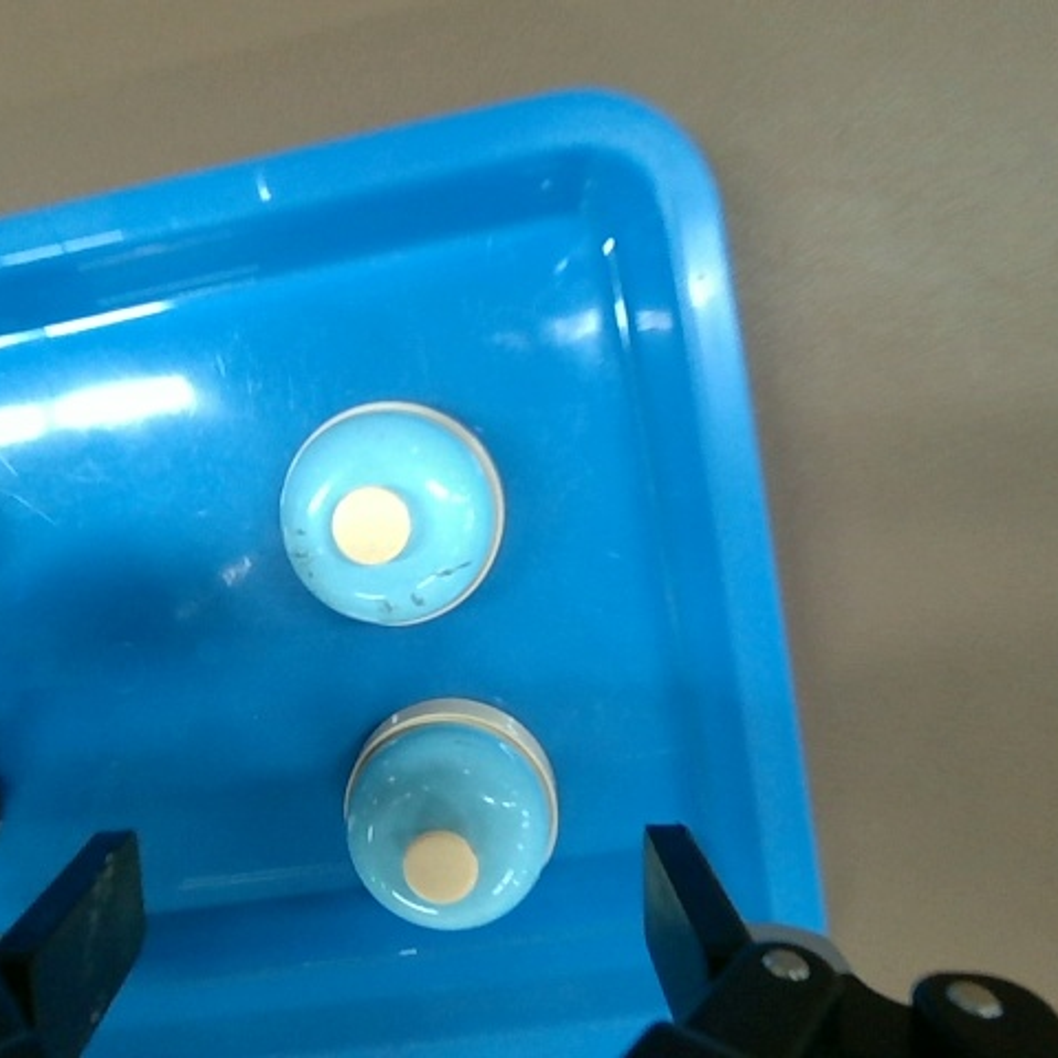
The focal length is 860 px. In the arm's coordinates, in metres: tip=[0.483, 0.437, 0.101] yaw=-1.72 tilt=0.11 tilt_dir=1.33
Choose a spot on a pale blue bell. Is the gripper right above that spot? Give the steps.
Pale blue bell: pixel (448, 814)
Where the gripper would land: (441, 704)
Gap right in the image ≈ 0.004 m
Gap up in the image ≈ -0.022 m
Image right, in the arm's axes = (cos(yaw), sin(yaw)) = (cos(-1.72), sin(-1.72)) = (-0.149, -0.989)
Image up, in the arm's axes = (-sin(yaw), cos(yaw)) = (0.989, -0.149)
Move = gap right · image right + gap up · image up = 0.004 · (-0.149, -0.989) + (-0.022) · (0.989, -0.149) = (-0.022, -0.001) m
Target = tip + move = (0.483, 0.437) + (-0.022, -0.001) = (0.461, 0.436) m
Distance to move = √((-0.022)² + (-0.001)²) = 0.022 m
Lined up (within 0.02 m)? 0.022 ≥ 0.02, so no
